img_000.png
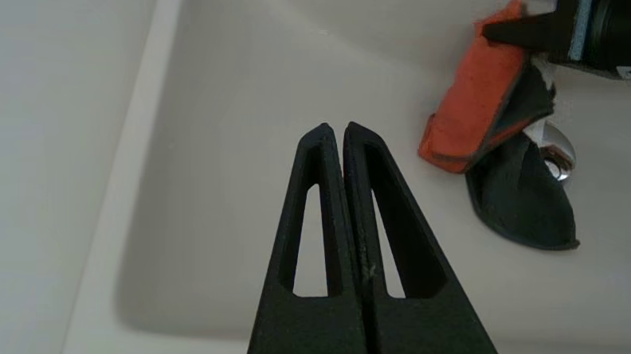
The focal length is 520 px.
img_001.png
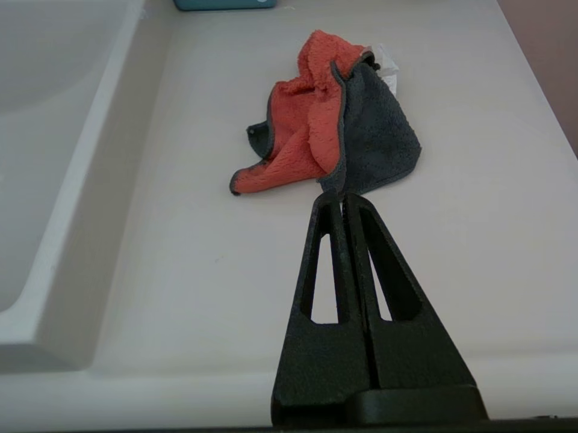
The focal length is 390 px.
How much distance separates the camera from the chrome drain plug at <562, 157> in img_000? Approximately 44 centimeters
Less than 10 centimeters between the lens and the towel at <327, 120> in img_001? No
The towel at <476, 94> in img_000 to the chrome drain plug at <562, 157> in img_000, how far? Approximately 11 centimeters
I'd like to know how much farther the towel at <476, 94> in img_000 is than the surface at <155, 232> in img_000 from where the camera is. Approximately 12 centimeters
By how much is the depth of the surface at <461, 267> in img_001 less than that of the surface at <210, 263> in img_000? 6 centimeters
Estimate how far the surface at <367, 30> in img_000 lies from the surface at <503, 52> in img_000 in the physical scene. Approximately 12 centimeters
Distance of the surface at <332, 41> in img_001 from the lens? Approximately 33 centimeters
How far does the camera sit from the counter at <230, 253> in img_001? Approximately 29 centimeters
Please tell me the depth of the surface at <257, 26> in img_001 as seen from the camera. Approximately 43 centimeters
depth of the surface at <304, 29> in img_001 Approximately 42 centimeters
